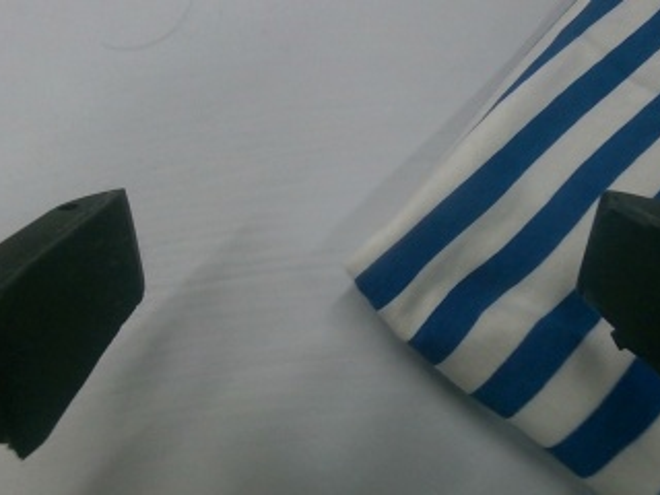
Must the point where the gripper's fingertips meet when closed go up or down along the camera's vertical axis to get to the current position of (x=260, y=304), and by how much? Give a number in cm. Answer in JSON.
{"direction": "down", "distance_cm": 1.9}

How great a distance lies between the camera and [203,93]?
0.140 meters

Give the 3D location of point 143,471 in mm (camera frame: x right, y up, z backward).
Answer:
(-42, -51, -101)

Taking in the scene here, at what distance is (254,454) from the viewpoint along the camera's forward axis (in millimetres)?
103

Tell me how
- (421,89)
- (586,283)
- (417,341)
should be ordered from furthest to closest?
(421,89)
(417,341)
(586,283)

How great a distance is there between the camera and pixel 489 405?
0.102 metres

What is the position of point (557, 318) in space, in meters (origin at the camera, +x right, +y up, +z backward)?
(0.051, -0.016, -0.100)

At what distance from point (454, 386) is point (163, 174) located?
0.322 feet

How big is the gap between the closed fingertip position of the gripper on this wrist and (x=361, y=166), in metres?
0.031

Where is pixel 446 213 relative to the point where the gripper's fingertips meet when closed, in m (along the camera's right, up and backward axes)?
(0.024, 0.004, -0.003)

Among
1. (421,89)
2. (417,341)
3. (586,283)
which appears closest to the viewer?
(586,283)

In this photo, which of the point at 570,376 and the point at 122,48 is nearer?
the point at 570,376

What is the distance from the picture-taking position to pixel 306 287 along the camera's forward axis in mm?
118

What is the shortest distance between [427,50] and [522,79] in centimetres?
3.7

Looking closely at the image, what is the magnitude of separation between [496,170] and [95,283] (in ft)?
0.309

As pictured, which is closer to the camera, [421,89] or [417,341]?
[417,341]

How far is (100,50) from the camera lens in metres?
0.145

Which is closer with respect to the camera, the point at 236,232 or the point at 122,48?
the point at 236,232

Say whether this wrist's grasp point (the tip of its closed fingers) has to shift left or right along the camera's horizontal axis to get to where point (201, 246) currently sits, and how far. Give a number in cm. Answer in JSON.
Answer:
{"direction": "left", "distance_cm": 4.0}

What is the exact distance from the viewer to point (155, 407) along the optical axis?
4.18 inches

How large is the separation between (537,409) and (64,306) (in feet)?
0.319

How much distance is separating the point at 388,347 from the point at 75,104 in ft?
0.391

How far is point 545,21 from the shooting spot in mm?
153

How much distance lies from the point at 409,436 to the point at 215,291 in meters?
0.060

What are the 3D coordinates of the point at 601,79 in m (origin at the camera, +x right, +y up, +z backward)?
(0.076, 0.047, -0.125)

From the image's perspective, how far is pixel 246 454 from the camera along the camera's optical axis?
103 mm

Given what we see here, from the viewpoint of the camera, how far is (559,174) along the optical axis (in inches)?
4.56
